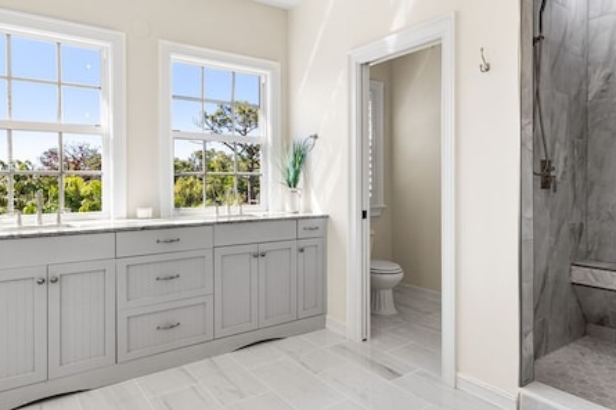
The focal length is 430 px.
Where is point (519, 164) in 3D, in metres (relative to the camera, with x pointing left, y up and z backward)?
(-1.08, 0.21, -2.24)

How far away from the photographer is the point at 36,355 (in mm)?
2325

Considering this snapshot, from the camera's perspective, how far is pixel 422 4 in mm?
2667

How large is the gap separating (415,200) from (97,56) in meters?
3.17

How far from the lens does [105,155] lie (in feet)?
10.0

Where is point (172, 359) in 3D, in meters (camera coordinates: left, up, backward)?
(0.88, -1.00, -2.81)

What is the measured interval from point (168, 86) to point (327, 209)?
1589mm

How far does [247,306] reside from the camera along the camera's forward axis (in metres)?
3.13

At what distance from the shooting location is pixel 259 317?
3193 millimetres

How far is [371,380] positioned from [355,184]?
135 centimetres

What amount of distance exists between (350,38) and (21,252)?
2591 millimetres

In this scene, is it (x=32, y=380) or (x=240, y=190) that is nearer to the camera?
(x=32, y=380)

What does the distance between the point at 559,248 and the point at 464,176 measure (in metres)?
1.12

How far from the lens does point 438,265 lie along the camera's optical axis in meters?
4.28

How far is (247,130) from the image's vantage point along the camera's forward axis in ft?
12.4

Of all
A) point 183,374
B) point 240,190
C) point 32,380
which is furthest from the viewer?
point 240,190

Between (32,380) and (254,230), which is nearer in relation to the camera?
(32,380)

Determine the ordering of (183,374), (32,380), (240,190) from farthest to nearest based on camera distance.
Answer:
(240,190) → (183,374) → (32,380)

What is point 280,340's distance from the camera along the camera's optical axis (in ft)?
10.8

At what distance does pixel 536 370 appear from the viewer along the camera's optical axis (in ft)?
9.01

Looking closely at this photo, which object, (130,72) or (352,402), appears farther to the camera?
(130,72)

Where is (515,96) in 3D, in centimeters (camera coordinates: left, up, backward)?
(-106, 56, -223)

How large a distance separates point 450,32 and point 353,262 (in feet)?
5.64
